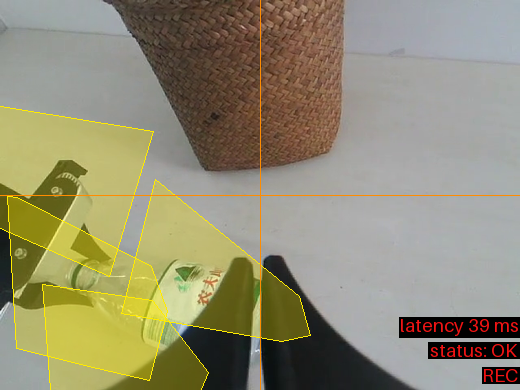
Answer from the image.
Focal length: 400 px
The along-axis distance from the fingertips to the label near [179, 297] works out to 17.9 cm.
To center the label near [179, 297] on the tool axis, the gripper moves 6.3 cm to the left and 13.8 cm down.
